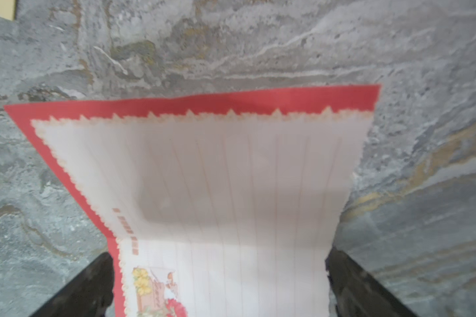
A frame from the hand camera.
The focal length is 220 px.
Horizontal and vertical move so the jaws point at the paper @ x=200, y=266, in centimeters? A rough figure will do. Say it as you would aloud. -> left one centimetre and down three centimetres
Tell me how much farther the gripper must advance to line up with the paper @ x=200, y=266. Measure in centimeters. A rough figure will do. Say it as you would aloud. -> two centimetres
